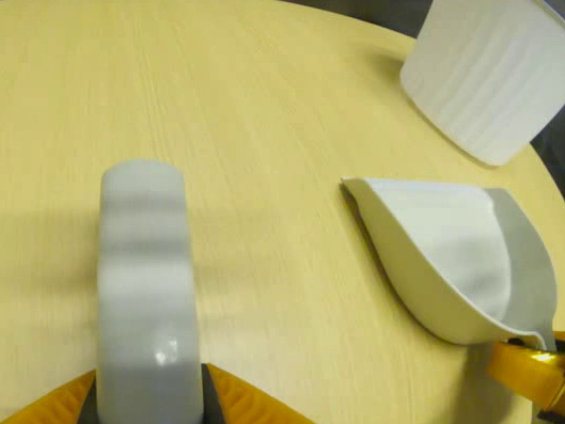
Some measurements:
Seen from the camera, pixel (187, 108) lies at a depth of 10.1 inches.
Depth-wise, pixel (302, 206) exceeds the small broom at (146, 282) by 5.1 inches.
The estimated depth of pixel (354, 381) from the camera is 7.5 inches.
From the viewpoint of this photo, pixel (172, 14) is 13.7 inches away.
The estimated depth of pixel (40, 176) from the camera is 7.1 inches.
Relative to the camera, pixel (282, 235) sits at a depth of 8.8 inches.
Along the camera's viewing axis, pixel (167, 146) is 9.0 inches out.
